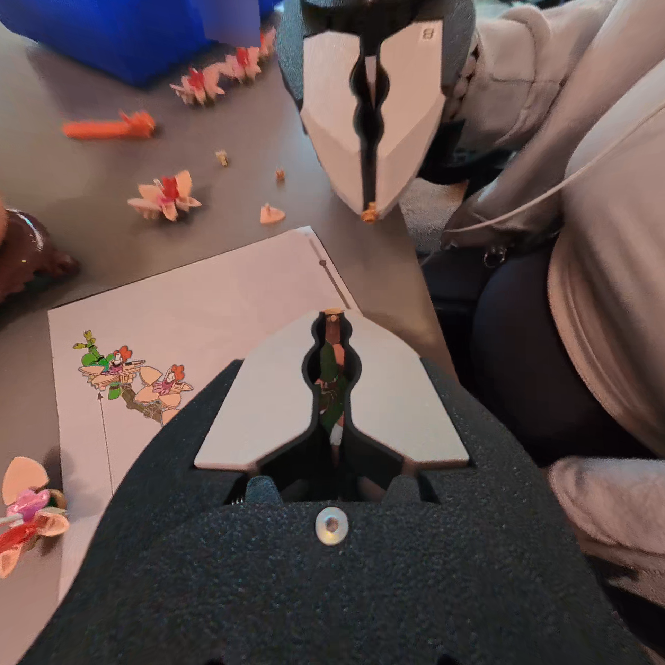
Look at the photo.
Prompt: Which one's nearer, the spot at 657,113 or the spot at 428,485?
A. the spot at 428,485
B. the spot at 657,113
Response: A.

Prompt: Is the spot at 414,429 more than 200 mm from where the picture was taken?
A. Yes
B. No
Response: B.

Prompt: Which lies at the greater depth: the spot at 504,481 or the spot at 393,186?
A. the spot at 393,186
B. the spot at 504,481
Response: A.

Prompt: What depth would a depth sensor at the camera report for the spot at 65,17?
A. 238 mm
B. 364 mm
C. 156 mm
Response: A.

